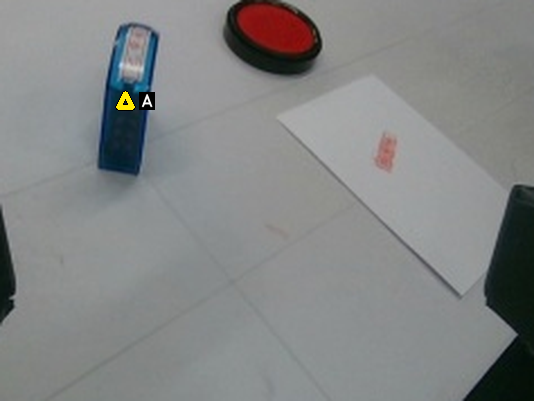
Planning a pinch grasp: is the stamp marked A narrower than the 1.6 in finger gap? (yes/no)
Yes
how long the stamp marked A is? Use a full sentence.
Measured end to end, the stamp marked A is approximately 2.7 in.
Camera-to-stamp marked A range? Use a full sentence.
Looking through the camera, the stamp marked A is about 8.4 in away.
